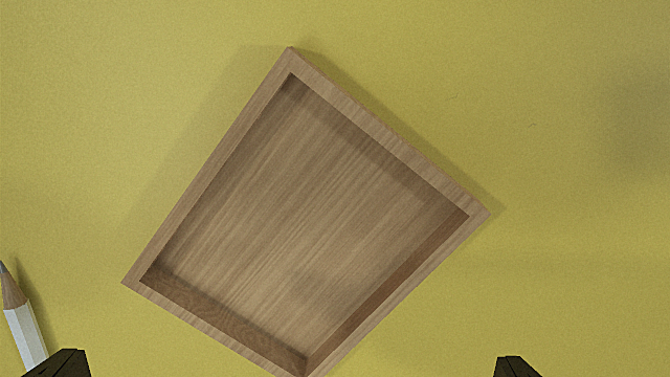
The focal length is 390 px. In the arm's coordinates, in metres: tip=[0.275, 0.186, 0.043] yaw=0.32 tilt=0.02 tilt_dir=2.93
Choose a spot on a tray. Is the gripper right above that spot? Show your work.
Tray: at (303, 226)
Where the gripper would land: (310, 248)
Gap right in the picture ~ -0.003 m
Gap up in the picture ~ 0.010 m
Picture right, in the arm's axes = (cos(yaw), sin(yaw)) = (cos(0.32), sin(0.32)) = (0.949, 0.315)
Picture up, in the arm's axes = (-sin(yaw), cos(yaw)) = (-0.315, 0.949)
Move = gap right * picture right + gap up * picture up = -0.003 * (0.949, 0.315) + 0.010 * (-0.315, 0.949) = (-0.006, 0.009) m
New position = tip + move = (0.275, 0.186) + (-0.006, 0.009) = (0.269, 0.195) m
Length of the move = sqrt((-0.006)**2 + 0.009**2) = 0.011 m
Lined up (within 0.02 m)? 0.011 < 0.02, so yes
